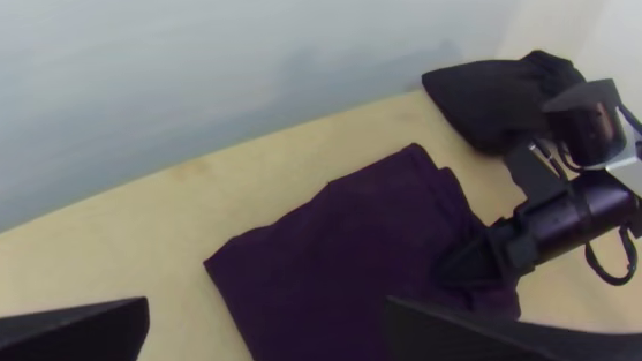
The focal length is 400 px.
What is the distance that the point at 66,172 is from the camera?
45.1cm

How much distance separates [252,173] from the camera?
425 mm

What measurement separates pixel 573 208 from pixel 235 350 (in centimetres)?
31.1

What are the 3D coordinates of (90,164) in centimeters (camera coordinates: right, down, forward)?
(-30.9, -2.6, 47.3)

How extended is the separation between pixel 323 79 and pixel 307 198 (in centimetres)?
30.1

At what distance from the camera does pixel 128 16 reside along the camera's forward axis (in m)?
0.37

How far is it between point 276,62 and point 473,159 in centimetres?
31.3

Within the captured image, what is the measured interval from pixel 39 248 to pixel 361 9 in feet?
1.79

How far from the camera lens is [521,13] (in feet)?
2.97

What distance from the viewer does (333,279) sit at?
0.34 metres

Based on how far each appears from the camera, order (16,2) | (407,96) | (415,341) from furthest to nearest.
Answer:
(407,96) > (16,2) > (415,341)

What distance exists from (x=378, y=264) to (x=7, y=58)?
1.400 feet

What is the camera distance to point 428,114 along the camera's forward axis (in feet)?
1.90

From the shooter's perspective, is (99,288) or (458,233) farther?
(458,233)

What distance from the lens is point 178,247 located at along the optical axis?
34.7cm

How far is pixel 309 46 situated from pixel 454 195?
0.31m

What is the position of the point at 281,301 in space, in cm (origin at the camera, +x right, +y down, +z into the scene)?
(-3.1, 10.1, 32.1)

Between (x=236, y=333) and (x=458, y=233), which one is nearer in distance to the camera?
(x=236, y=333)

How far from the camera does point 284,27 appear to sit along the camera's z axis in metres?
0.52

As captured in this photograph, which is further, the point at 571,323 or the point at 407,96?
the point at 407,96

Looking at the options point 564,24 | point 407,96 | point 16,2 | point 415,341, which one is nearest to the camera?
point 415,341

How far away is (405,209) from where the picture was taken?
0.40m

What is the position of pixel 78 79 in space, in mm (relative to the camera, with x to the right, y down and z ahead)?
(-267, -120, 378)
